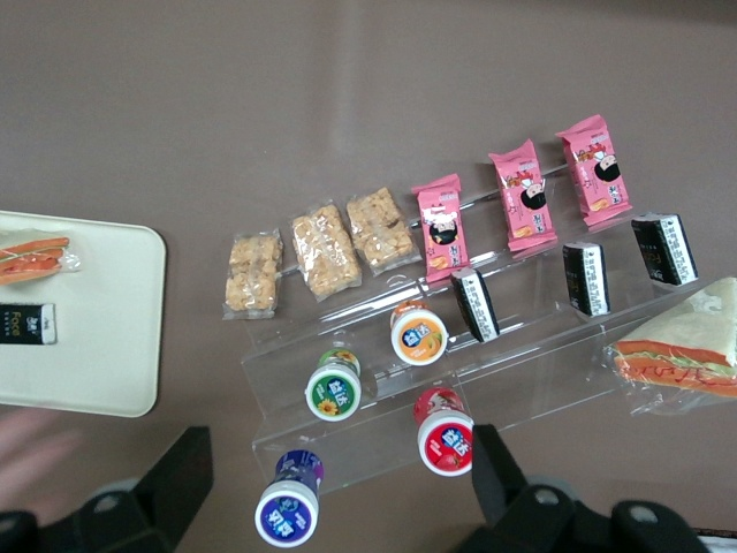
Using depth, how far is the spot at pixel <424, 66> from the cream tray at <104, 346>?
=> 57.7 centimetres
Point to the green gum, then give the depth in centimetres.
=> <334, 386>, 44.4 centimetres
